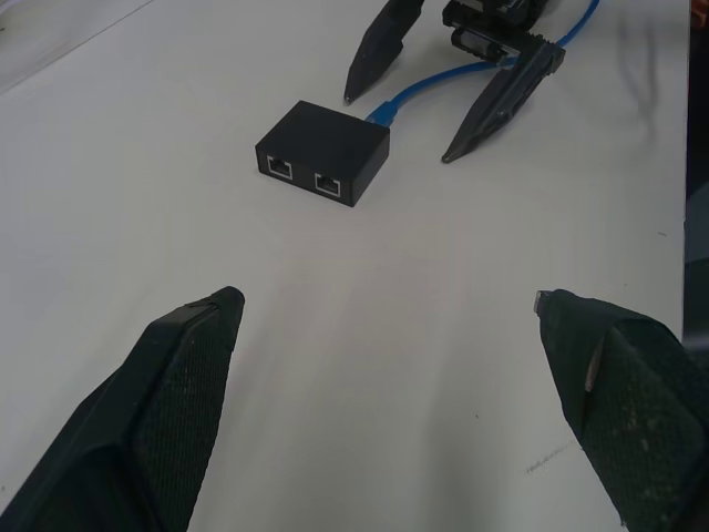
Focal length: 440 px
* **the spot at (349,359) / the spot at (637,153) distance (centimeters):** 20.8
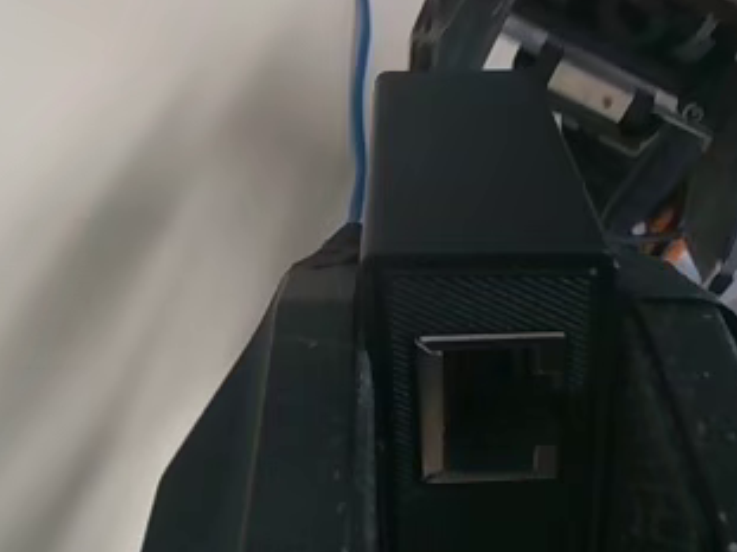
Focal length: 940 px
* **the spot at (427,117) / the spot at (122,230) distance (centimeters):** 18.7
